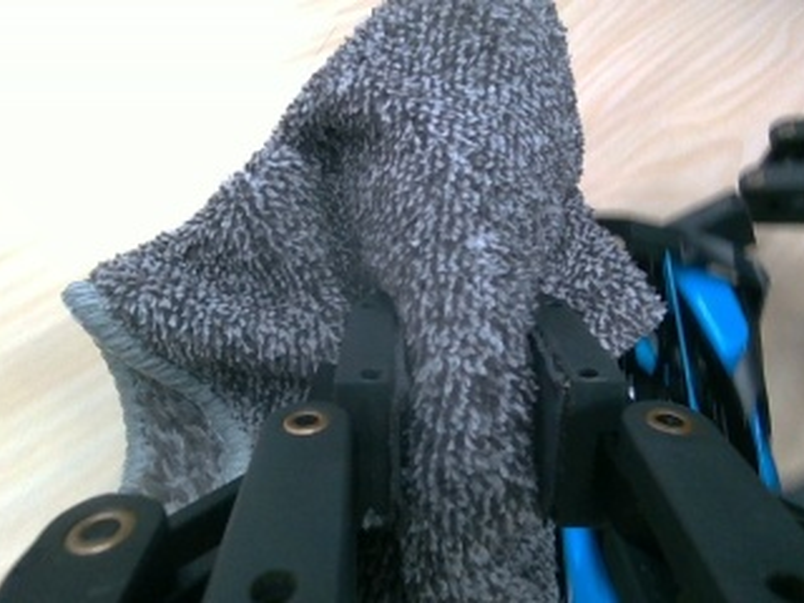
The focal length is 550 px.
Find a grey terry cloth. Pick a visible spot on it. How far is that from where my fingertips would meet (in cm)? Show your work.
Where the fingertips would meet: at (451, 338), depth ≈ 11.4 cm
Grey terry cloth: at (425, 214), depth ≈ 8.8 cm
Forward = object depth − fingertip depth = 8.8 − 11.4 = -2.6 cm
Right of the fingertips ≈ -0.6 cm
Down from the fingertips ≈ -2.1 cm
Distance = √(forward² + right² + down²) = √((-2.6)² + (-0.6)² + (-2.1)²) = 3.4 cm
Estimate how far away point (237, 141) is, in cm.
21.4
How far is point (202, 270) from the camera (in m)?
0.106
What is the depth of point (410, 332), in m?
0.085
